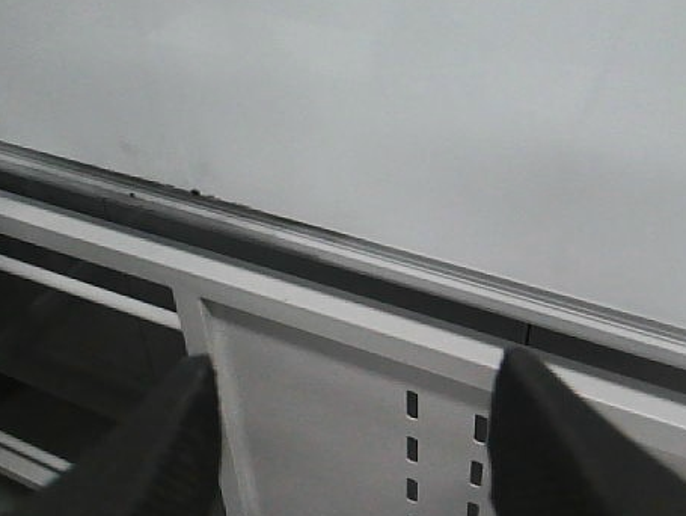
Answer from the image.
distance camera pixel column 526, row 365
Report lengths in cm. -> 10.3 cm.
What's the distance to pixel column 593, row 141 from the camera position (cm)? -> 26.8 cm.
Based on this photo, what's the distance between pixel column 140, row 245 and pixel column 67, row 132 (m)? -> 0.077 m.
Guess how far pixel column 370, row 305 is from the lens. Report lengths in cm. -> 38.5 cm.
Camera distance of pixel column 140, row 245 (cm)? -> 43.9 cm.
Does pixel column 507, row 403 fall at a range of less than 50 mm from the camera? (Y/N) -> N.
